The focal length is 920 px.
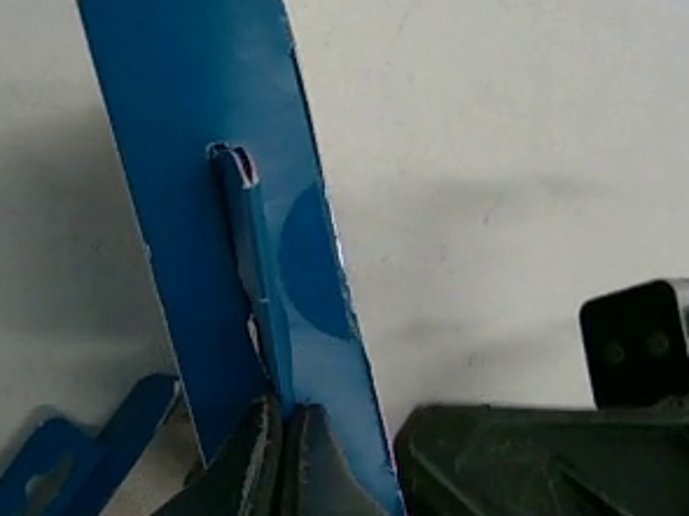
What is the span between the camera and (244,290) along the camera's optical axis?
0.15 meters

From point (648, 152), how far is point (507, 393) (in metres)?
0.19

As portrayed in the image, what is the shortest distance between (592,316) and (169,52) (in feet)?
0.70

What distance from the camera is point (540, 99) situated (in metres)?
0.48

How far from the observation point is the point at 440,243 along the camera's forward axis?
42.7cm

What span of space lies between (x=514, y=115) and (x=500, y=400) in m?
0.14

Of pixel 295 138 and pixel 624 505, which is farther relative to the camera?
pixel 624 505

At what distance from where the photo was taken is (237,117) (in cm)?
15.6

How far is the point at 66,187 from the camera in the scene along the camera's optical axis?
31.1 cm

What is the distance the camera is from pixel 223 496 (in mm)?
99

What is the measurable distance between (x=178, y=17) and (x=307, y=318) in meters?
0.05

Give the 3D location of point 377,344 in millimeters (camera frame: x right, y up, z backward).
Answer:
(14, -38, -398)

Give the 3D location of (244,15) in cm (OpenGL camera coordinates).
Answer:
(-1.7, 4.0, -15.5)

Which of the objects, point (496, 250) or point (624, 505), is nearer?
point (624, 505)

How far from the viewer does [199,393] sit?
156 mm

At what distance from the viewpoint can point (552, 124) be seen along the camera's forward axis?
489mm

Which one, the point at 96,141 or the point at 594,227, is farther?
the point at 594,227

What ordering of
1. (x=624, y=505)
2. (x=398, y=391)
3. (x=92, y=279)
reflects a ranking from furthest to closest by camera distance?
(x=398, y=391)
(x=92, y=279)
(x=624, y=505)

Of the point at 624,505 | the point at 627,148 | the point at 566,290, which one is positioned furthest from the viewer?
the point at 627,148

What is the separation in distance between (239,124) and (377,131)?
25.4cm

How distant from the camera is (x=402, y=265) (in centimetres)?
41.0

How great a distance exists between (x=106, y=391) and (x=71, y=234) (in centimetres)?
5.5

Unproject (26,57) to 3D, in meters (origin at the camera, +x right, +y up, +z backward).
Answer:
(-0.105, 0.066, -0.305)
